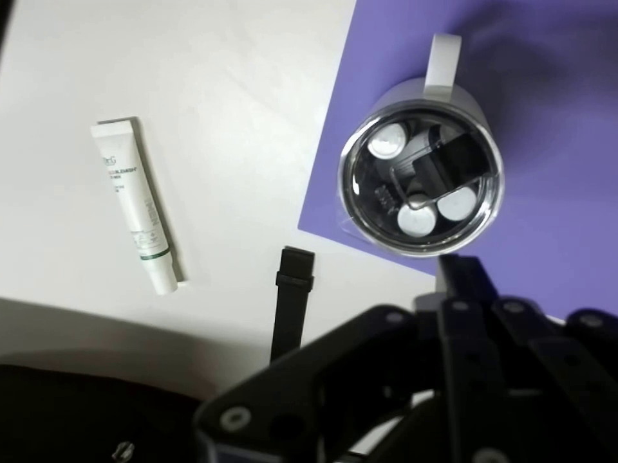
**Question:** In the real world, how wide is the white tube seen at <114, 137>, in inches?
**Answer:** 0.9 inches

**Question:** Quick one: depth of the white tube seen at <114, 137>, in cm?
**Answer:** 35.3 centimetres

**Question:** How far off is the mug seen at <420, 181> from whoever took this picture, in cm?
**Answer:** 24.9 centimetres

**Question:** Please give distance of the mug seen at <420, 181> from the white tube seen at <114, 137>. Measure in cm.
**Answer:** 24.7 centimetres

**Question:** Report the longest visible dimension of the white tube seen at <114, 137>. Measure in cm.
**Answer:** 14.2 centimetres

